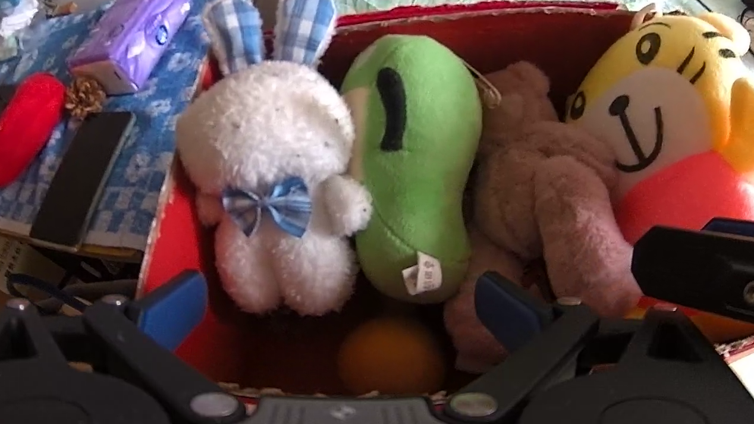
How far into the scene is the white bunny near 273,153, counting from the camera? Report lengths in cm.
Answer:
17.4 centimetres.
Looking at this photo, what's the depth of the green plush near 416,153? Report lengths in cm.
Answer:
18.7 centimetres.
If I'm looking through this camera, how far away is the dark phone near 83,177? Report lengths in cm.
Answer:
38.7 centimetres.
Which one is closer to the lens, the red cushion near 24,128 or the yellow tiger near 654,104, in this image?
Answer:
The yellow tiger.
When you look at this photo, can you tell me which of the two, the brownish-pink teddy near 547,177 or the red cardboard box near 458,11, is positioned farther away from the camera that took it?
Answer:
The red cardboard box.
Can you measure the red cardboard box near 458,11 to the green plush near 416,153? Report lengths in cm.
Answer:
8.6 centimetres.
